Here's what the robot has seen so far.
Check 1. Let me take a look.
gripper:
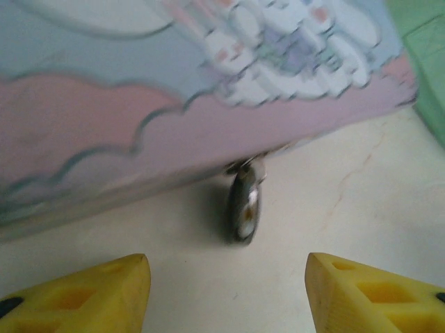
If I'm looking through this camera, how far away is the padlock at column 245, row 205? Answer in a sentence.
The camera is separated from the padlock at column 245, row 205 by 10.7 cm.
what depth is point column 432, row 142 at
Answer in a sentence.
Relative to the camera, point column 432, row 142 sits at a depth of 32.5 cm.
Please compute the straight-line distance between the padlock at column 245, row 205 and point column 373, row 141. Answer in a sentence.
Taking depth into account, the padlock at column 245, row 205 and point column 373, row 141 are 19.0 cm apart.
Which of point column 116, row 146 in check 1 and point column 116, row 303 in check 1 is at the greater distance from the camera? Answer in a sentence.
Depth comparison of point column 116, row 146 in check 1 and point column 116, row 303 in check 1: the farther is point column 116, row 303 in check 1.
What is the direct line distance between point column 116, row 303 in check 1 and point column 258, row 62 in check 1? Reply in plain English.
Straight-line distance, point column 116, row 303 in check 1 to point column 258, row 62 in check 1: 7.0 cm.
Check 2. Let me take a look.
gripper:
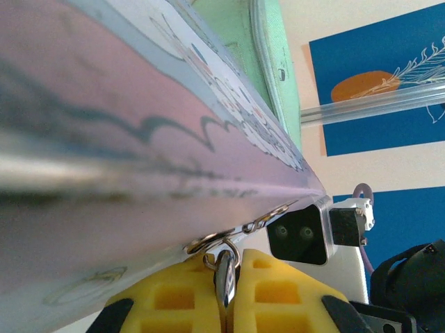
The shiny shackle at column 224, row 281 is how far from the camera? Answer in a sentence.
In this image, the depth of the shiny shackle at column 224, row 281 is roughly 6.8 cm.
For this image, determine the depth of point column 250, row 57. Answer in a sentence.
The image puts point column 250, row 57 at a depth of 29.1 cm.
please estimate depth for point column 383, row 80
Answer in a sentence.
The estimated depth of point column 383, row 80 from the camera is 63.1 cm.
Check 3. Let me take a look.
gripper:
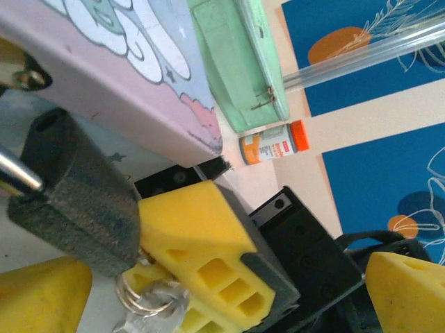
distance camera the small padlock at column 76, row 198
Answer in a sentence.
The distance between the lens and the small padlock at column 76, row 198 is 5.1 cm.
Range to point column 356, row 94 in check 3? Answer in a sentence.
The depth of point column 356, row 94 in check 3 is 74.5 cm.
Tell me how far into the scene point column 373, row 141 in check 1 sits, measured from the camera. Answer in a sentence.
Relative to the camera, point column 373, row 141 in check 1 sits at a depth of 24.4 cm.
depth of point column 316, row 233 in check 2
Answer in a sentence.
The camera is separated from point column 316, row 233 in check 2 by 17.5 cm.
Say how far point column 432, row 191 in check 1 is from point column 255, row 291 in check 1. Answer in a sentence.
Taking depth into account, point column 432, row 191 in check 1 and point column 255, row 291 in check 1 are 26.0 cm apart.
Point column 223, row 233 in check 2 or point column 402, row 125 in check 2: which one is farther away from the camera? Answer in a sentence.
From the camera's viewpoint, the farther of point column 223, row 233 in check 2 and point column 402, row 125 in check 2 is point column 402, row 125 in check 2.
